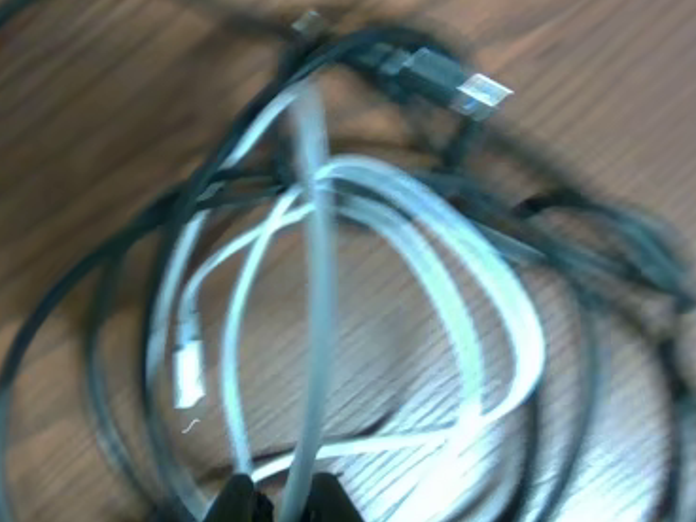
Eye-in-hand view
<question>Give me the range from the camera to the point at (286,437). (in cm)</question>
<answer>18.4 cm from the camera.</answer>
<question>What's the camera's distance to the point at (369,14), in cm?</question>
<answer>Roughly 19.0 cm.</answer>
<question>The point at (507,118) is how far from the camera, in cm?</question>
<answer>Looks like 19.4 cm.</answer>
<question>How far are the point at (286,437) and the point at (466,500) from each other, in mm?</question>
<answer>About 59 mm, straight-line.</answer>
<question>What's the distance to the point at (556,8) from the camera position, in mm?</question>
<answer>I'd estimate 196 mm.</answer>
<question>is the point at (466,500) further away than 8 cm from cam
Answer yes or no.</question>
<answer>yes</answer>
